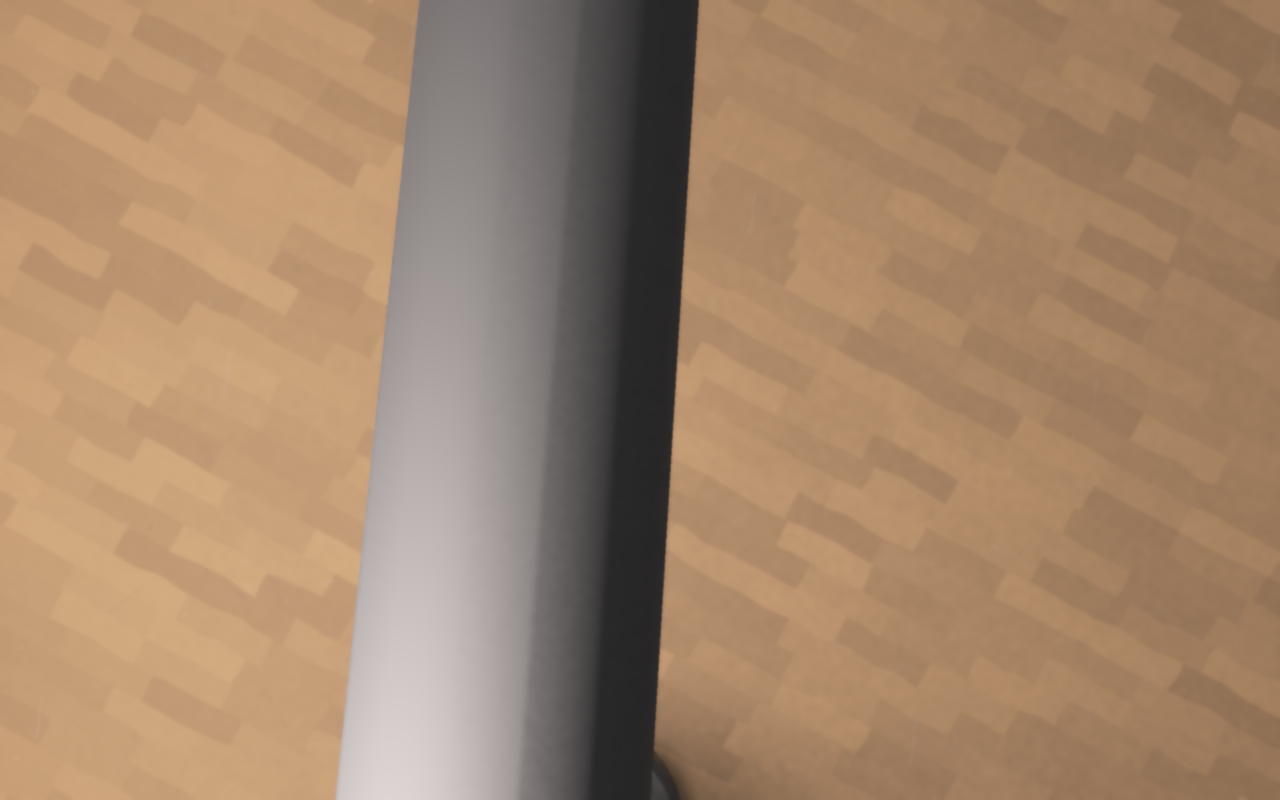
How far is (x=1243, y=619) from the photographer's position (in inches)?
35.47

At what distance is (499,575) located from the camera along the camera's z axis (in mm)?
332

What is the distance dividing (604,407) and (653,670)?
49 millimetres

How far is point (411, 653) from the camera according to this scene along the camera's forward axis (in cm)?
33.2

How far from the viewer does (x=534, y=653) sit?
328mm

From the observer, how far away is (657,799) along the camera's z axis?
862 mm

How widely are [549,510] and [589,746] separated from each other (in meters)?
0.041

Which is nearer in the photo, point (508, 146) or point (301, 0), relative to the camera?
point (508, 146)

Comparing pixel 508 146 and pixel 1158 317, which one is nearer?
pixel 508 146

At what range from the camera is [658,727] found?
0.899m

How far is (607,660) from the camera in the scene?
0.335 m

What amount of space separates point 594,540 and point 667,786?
0.547m

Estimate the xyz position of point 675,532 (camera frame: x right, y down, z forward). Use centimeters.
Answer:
(1.7, 6.2, 90.3)

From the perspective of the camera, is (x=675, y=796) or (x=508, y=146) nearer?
(x=508, y=146)

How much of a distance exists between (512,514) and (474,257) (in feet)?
0.159

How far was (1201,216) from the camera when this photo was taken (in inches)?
35.82

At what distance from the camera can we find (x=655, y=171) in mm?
364

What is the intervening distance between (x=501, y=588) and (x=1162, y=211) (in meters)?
0.650

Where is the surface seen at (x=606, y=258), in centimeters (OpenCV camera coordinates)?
(-0.6, -2.6, 35.2)

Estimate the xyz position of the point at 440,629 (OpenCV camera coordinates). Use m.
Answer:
(-0.034, 0.039, 0.330)

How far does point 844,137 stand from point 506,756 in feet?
2.059
